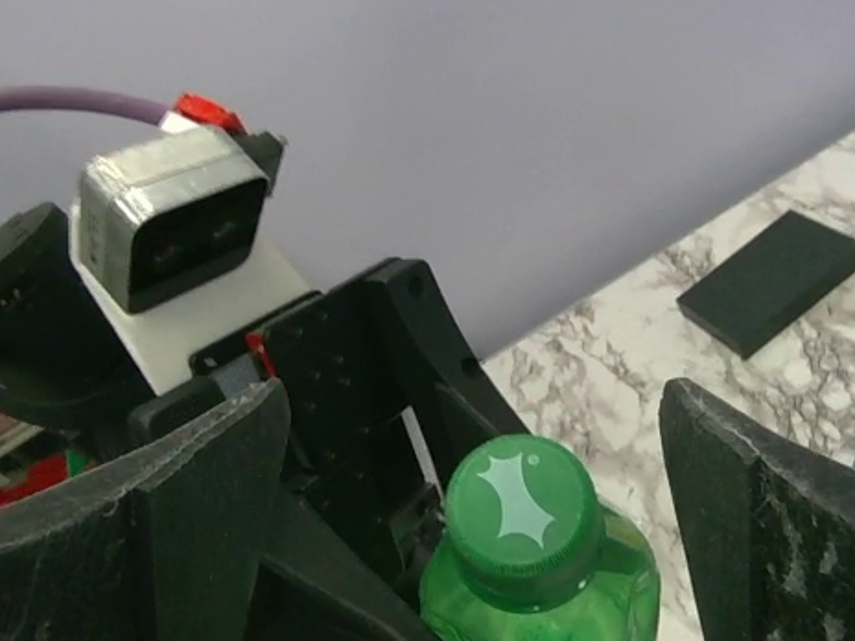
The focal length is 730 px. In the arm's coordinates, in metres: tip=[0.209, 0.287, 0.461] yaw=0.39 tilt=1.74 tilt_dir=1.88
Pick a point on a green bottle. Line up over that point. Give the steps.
Green bottle: pixel (540, 588)
Spot straight below the gripper: below the image
Offset right in the image ≈ 0.005 m
Offset up in the image ≈ -0.033 m, after correcting for the viewing angle (in raw pixels, the point is above the landing spot)
Image right, in the arm's axes = (cos(yaw), sin(yaw)) = (cos(0.39), sin(0.39)) = (0.925, 0.380)
Image up, in the arm's axes = (-sin(yaw), cos(yaw)) = (-0.380, 0.925)
Move = offset right * image right + offset up * image up = 0.005 * (0.925, 0.380) + (-0.033) * (-0.380, 0.925) = (0.017, -0.029) m
New position = tip + move = (0.209, 0.287) + (0.017, -0.029) = (0.226, 0.258) m
Distance to move = sqrt(0.017^2 + (-0.029)^2) = 0.034 m
Lined up before the move (within 0.02 m)? 0.034 >= 0.02, so no
